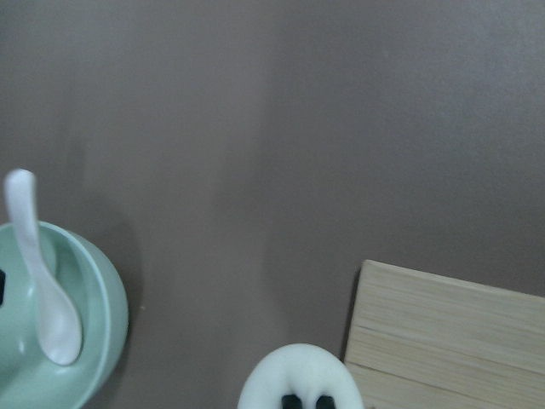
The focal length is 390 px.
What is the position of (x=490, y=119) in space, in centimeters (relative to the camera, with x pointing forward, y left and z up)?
(26.0, -14.4, 5.5)

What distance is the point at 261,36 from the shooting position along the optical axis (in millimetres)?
305

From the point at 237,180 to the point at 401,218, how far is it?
0.397 feet

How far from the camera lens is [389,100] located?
277mm

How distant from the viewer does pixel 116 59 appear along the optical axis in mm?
334

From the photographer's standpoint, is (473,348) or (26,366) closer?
(473,348)

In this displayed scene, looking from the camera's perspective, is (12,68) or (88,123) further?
(12,68)

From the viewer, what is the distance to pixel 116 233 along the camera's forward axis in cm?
31.4

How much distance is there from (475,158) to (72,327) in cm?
30.8

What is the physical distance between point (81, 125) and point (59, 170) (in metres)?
0.043

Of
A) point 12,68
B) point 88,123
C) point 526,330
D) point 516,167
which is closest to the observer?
point 526,330

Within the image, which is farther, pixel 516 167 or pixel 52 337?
pixel 52 337

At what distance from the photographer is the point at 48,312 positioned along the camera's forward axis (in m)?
0.291

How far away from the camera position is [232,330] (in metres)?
0.283

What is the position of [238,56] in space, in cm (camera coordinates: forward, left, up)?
(30.8, 2.8, 11.5)

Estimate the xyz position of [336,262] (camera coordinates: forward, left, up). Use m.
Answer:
(0.272, -0.044, -0.041)

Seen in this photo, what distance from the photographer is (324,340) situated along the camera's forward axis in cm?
26.7

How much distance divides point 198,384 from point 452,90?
272 mm

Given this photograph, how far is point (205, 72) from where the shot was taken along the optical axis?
1.027 feet

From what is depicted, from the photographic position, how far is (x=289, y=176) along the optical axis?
0.287 m

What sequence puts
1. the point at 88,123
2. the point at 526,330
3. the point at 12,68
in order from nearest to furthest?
the point at 526,330
the point at 88,123
the point at 12,68

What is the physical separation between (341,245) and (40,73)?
0.999ft

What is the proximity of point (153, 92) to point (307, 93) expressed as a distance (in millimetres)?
127
